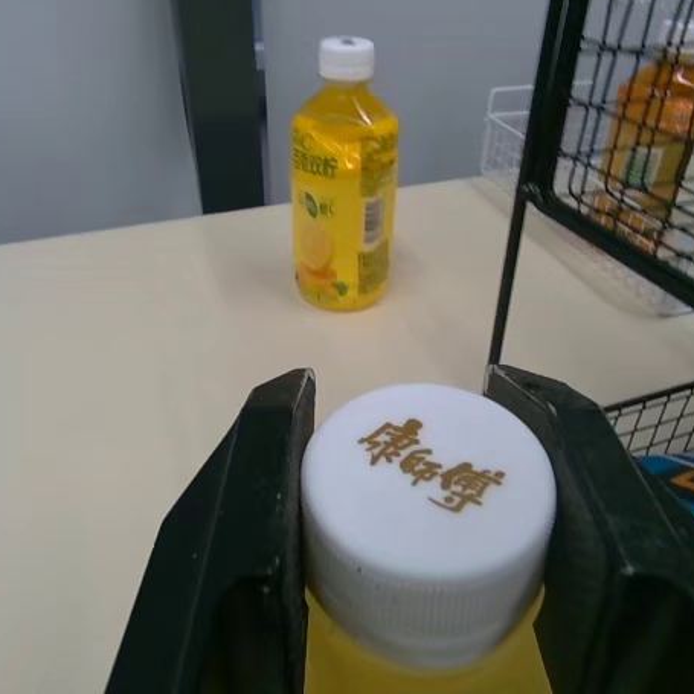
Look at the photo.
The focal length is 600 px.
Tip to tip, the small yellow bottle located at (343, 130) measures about 6.3 in.
